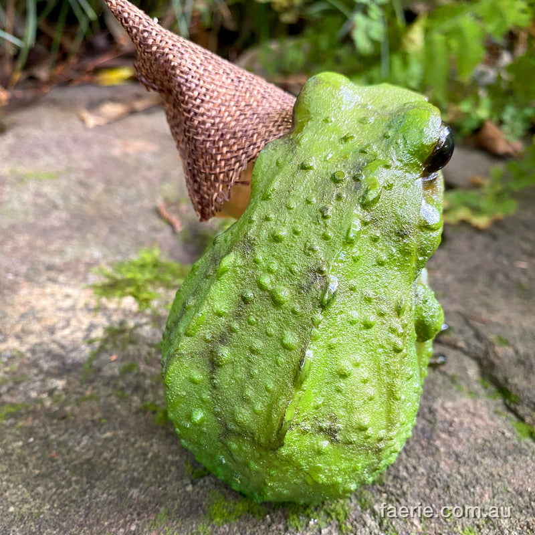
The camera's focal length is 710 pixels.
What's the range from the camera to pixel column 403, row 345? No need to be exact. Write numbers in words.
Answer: nineteen centimetres
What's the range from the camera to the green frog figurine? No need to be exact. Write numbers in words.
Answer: nineteen centimetres
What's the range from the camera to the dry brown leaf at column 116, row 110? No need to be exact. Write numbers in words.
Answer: forty-two centimetres
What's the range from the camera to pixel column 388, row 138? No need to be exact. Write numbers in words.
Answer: nineteen centimetres
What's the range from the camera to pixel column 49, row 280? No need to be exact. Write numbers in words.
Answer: twenty-seven centimetres
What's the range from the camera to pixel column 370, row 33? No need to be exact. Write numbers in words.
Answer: thirty-four centimetres
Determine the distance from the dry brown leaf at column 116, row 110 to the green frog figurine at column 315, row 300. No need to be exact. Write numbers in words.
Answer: twenty-seven centimetres
